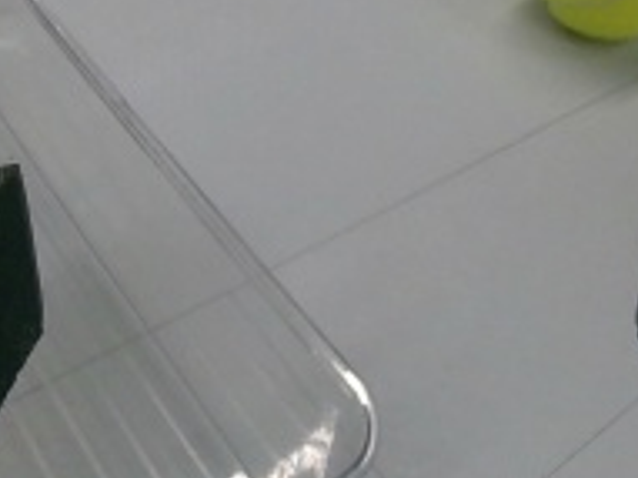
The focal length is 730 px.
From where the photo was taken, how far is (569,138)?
26.8 centimetres

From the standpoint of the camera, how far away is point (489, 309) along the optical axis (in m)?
0.211

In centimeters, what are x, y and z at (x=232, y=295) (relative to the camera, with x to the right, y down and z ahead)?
(-2.4, 1.6, 20.0)

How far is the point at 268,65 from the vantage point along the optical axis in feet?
0.889

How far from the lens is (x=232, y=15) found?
29.0 centimetres

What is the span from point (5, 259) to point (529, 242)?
17.7 cm

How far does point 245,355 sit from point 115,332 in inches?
1.37

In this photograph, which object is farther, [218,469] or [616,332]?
[616,332]

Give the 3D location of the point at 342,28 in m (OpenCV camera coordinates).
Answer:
(0.009, -0.084, 0.294)

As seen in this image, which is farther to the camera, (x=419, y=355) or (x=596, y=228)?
(x=596, y=228)

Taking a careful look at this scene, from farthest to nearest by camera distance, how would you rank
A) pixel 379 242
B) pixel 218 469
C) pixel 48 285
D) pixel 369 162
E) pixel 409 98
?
1. pixel 409 98
2. pixel 369 162
3. pixel 379 242
4. pixel 48 285
5. pixel 218 469

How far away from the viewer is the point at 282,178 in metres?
0.233

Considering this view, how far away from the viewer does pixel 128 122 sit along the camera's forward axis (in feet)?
0.455

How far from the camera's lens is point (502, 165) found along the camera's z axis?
0.253 meters

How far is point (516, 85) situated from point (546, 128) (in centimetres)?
2.6

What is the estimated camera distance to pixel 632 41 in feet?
1.041

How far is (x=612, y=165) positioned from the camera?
26.2 centimetres

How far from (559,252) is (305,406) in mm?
100

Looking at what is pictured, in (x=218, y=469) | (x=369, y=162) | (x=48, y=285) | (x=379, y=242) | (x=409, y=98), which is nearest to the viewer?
(x=218, y=469)

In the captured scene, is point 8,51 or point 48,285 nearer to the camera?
point 48,285

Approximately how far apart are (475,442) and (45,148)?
0.514 feet

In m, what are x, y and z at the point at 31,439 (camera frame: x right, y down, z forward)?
(-0.068, 0.047, 0.166)

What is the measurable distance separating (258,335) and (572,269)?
0.333 ft
